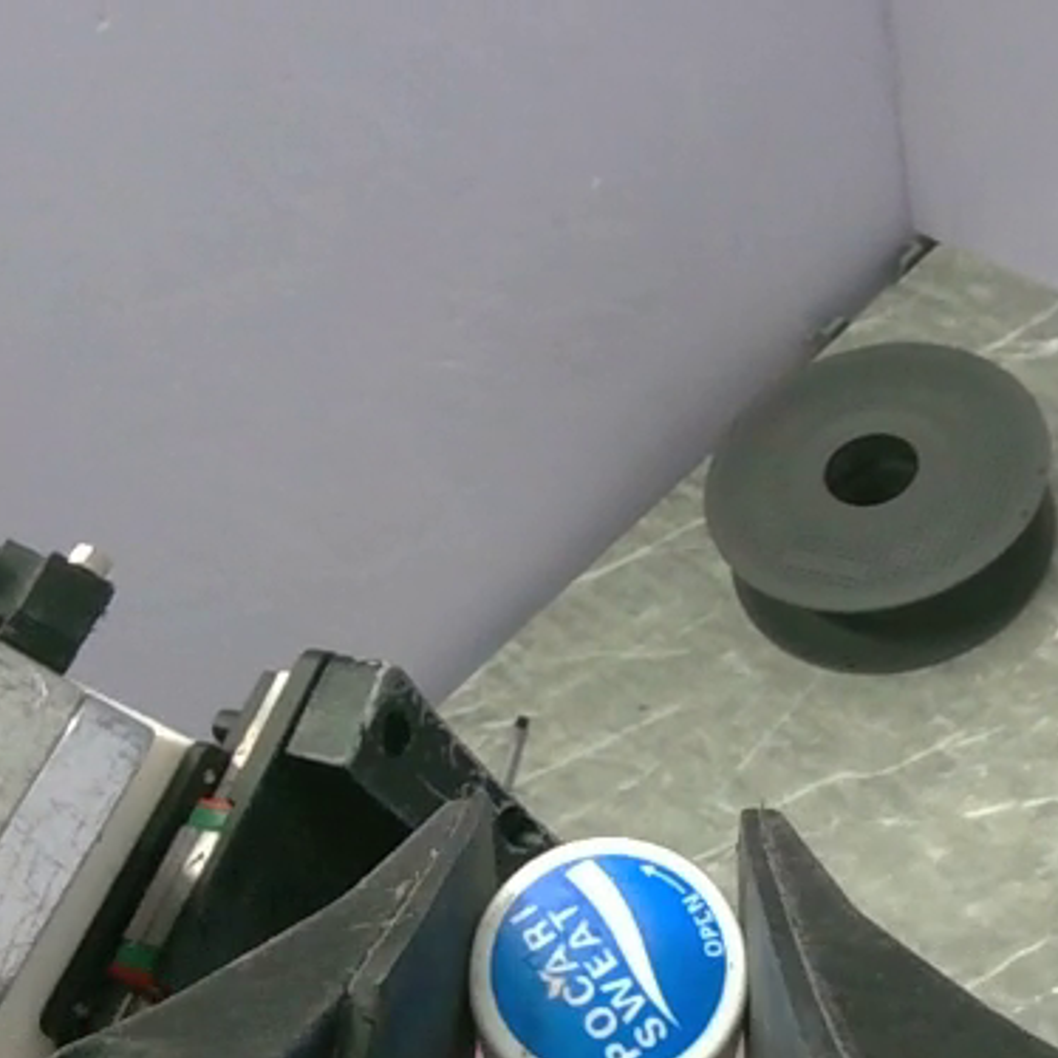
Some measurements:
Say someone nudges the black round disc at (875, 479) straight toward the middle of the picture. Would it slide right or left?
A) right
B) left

B

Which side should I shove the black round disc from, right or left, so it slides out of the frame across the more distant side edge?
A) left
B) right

B

